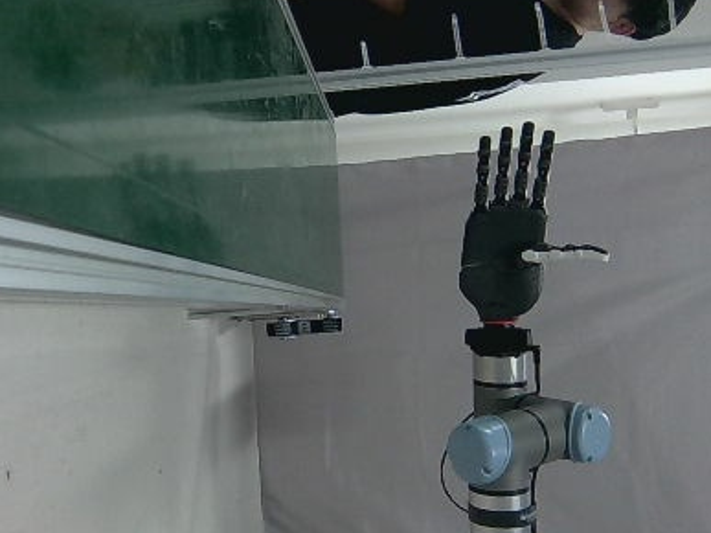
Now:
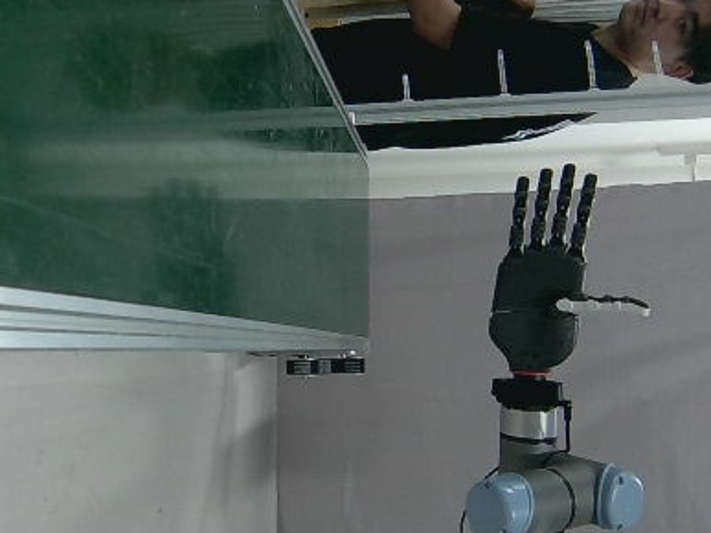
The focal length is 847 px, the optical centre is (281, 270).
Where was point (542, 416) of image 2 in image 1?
[513, 361]
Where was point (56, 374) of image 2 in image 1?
[65, 342]
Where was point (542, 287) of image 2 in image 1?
[508, 240]
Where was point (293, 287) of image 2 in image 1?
[288, 247]
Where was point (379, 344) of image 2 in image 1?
[353, 304]
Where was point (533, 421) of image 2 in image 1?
[505, 367]
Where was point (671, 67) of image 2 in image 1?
[615, 24]
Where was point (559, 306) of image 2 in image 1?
[524, 257]
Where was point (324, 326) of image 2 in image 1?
[312, 284]
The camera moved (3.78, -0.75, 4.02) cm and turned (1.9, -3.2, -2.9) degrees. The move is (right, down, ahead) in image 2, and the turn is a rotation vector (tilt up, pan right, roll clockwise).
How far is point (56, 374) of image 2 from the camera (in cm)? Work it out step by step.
Match in image 1: (65, 342)
Lens distortion: small
With the camera's turn undone = (65, 342) rotated by (-1.9, 3.2, 2.9) degrees = (110, 360)
Parallax in x = 110 - 56 = 54 px
Pixels from centre = 110 - 281 = -171 px
Depth = (focal length · move right - pixels from centre · move ahead) / parallax = (847 · 3.78 - (-171) · 4.02) / 54 = (3201.66 - (-687.42)) / 54 = 3889.08 / 54 = 72.0 cm
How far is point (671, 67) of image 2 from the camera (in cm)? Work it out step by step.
Match in image 1: (615, 24)
Lens distortion: small
With the camera's turn undone = (615, 24) rotated by (-1.9, 3.2, 2.9) degrees = (679, 67)
Parallax in x = 679 - 671 = 8 px, too small to triangulate
Depth ≈ 165.3 cm
